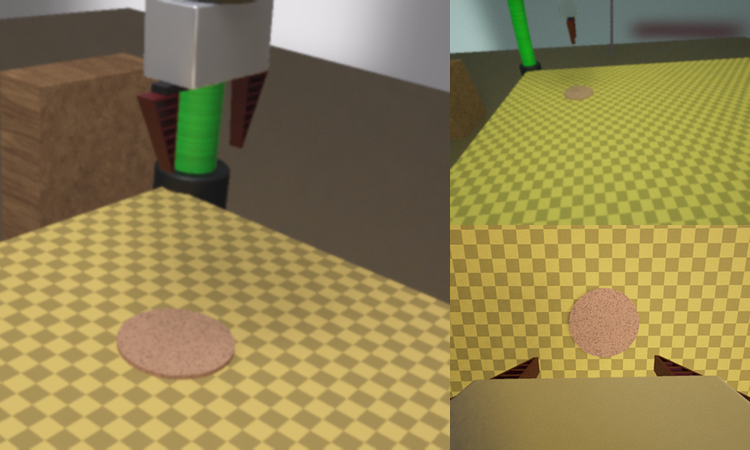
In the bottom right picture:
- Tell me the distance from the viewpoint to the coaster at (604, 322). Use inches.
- Looks like 11.0 in.
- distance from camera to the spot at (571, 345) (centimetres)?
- 29.2 cm or so.
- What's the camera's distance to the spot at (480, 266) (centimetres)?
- Depth: 26.7 cm.
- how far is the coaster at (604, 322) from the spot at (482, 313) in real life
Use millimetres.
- roughly 163 mm
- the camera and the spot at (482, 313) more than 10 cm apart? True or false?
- true
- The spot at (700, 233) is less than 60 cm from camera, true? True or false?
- true
